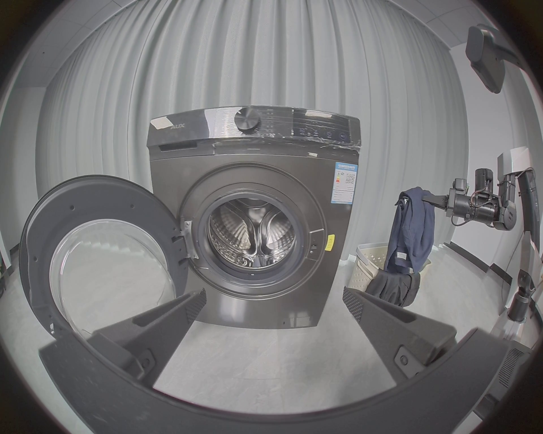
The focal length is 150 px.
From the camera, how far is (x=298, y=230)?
0.41 meters

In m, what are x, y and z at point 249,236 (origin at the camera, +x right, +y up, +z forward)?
(-0.104, -0.093, 0.684)

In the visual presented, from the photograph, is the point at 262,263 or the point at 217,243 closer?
the point at 217,243

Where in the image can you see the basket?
(366, 261)

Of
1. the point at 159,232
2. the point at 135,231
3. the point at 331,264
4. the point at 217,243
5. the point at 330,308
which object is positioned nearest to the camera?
the point at 135,231

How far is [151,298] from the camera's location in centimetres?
29.7

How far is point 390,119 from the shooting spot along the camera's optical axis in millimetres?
734

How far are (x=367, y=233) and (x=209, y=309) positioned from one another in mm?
1165

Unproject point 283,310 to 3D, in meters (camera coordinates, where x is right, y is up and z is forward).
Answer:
(0.048, -0.369, 0.517)

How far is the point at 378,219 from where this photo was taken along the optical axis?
41.49 inches

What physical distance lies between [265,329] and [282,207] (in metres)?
0.58

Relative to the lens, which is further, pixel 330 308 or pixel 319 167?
pixel 330 308

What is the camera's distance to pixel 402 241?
40.7 cm

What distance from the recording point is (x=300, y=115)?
309 mm

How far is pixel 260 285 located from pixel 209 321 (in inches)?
13.99

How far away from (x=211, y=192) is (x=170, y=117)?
24.5cm

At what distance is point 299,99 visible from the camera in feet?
2.35

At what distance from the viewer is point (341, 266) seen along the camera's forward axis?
3.438 feet
